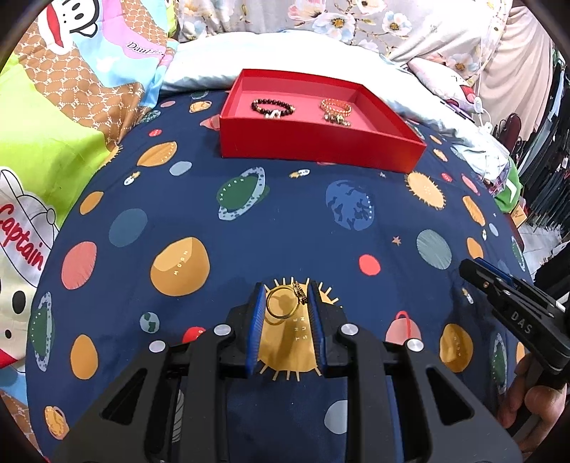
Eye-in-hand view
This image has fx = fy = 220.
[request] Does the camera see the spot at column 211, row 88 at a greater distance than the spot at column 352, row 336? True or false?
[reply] True.
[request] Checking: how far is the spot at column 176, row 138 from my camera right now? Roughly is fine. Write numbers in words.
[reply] Twenty-four centimetres.
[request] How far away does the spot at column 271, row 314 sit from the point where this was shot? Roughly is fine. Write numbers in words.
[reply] Fourteen centimetres.
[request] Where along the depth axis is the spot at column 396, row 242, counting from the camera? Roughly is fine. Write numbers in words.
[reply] Eighteen centimetres.
